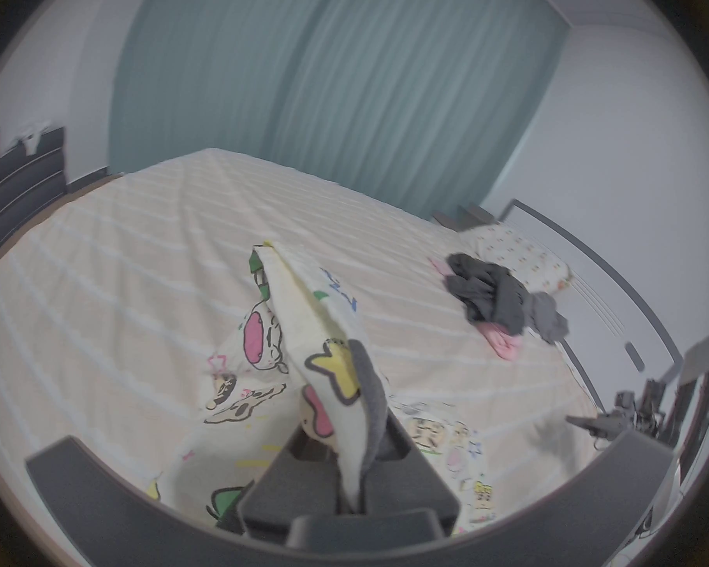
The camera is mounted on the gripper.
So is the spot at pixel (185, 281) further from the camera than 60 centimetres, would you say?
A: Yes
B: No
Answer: B
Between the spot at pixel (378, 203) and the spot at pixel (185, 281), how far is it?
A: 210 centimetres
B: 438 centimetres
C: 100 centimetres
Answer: C
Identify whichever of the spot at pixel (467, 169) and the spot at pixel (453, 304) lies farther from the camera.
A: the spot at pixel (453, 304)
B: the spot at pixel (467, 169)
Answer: B
